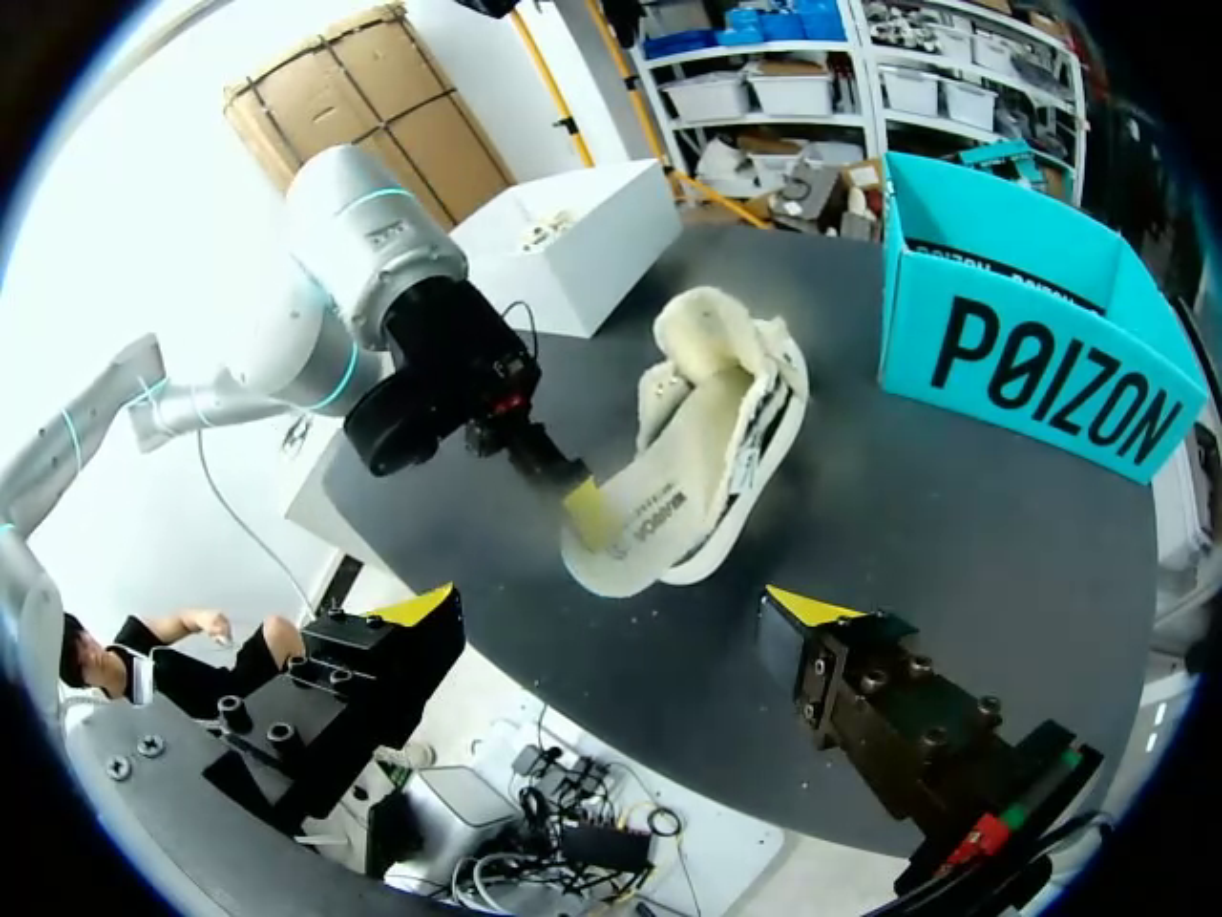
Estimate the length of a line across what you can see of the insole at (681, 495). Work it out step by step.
Real span: about 6.2 cm
Edges: (640, 455), (708, 521)
Span in pixels = sqrt((708 - 640)^2 + (521 - 455)^2) = 95 px
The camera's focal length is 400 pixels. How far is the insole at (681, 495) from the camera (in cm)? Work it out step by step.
Distance = focal length * real span / span in pixels = 400 * 6.2 / 95 = 26.1 cm
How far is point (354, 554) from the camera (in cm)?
117.3
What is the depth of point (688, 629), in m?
0.28
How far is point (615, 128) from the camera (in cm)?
165.2
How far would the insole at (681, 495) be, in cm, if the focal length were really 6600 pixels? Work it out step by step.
Distance = focal length * real span / span in pixels = 6600 * 6.2 / 95 = 430.7 cm
